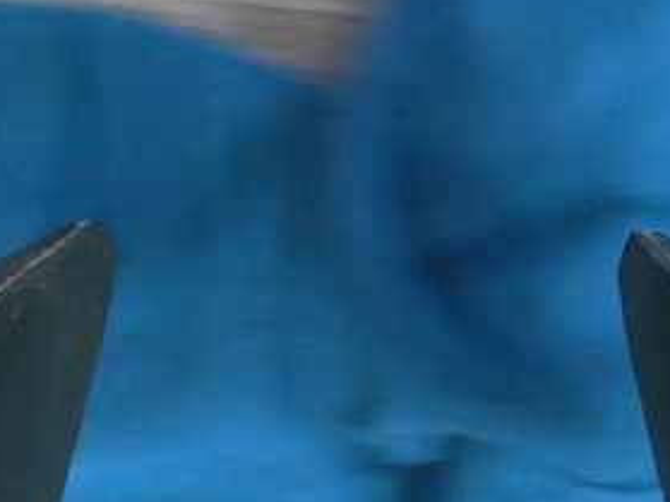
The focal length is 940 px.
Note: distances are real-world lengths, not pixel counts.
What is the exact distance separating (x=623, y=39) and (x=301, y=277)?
0.239 ft

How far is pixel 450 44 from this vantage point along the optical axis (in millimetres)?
160

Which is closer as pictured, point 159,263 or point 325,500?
point 159,263

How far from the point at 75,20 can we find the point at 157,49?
0.013 metres

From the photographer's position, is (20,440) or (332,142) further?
(332,142)

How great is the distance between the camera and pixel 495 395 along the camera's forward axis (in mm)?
187

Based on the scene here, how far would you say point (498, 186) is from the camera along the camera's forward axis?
172mm

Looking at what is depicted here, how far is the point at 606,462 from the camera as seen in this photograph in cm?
20.0

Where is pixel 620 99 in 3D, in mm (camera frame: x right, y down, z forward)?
(53, -28, 171)

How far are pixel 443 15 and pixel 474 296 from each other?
2.13 inches

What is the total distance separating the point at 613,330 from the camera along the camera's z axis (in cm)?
19.0

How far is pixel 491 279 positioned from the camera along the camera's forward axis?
17.9 cm

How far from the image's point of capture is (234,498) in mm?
188

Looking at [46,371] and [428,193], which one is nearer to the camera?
[46,371]

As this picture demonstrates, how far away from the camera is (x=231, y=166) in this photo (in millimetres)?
160

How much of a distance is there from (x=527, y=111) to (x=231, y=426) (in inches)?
3.15

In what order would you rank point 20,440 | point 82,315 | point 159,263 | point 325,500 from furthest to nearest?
point 325,500 → point 159,263 → point 82,315 → point 20,440

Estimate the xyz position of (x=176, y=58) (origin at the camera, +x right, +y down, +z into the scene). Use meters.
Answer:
(-0.026, -0.031, 0.151)

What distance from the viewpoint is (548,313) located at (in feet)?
0.606

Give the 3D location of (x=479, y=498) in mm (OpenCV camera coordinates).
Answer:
(30, 50, 197)

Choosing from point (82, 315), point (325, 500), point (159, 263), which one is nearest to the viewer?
point (82, 315)

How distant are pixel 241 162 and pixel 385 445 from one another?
65 millimetres

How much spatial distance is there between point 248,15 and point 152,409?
0.074m
